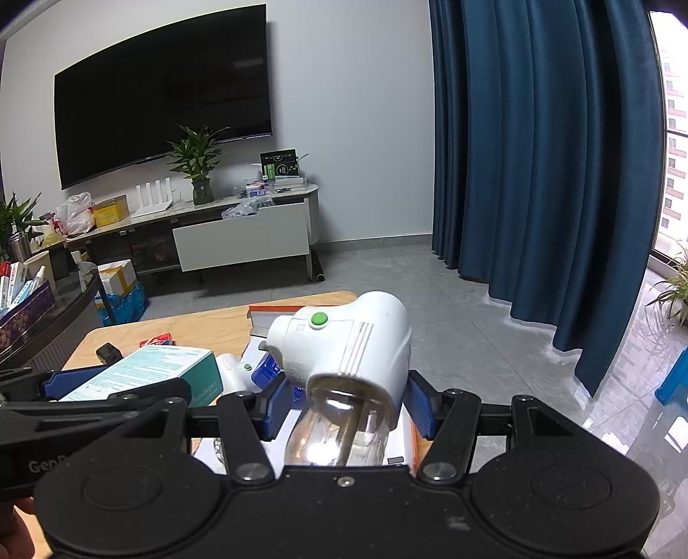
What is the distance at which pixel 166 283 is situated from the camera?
64.37 inches

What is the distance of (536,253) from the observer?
998 mm

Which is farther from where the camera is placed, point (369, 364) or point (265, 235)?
point (265, 235)

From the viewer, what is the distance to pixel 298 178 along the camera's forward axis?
1505 millimetres

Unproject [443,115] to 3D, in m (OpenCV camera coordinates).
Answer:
(0.500, -0.959, 1.383)

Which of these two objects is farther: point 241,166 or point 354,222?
point 354,222

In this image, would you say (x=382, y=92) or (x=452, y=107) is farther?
(x=382, y=92)

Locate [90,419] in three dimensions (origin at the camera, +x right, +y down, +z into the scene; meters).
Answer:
(-0.086, 0.039, 0.077)

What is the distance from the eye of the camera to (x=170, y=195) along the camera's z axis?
58.98 inches

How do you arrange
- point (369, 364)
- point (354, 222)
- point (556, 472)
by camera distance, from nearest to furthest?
point (556, 472) < point (369, 364) < point (354, 222)

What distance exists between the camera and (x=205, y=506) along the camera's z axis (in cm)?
4.3

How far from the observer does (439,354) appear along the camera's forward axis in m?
1.033

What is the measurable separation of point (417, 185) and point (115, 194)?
179.8 cm

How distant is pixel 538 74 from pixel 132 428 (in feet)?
4.061

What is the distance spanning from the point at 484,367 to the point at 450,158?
104.4 cm

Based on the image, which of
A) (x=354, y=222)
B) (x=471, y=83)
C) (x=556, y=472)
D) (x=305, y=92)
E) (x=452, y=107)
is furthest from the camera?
(x=354, y=222)

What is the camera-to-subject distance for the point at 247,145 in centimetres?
152.0

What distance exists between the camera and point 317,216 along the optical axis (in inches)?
60.02

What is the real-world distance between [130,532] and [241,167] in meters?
1.805

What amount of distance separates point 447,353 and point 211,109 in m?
1.583

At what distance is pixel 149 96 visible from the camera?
1.210 m

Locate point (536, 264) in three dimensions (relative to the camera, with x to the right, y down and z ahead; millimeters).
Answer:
(693, -140, 1016)

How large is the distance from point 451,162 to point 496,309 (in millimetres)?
761
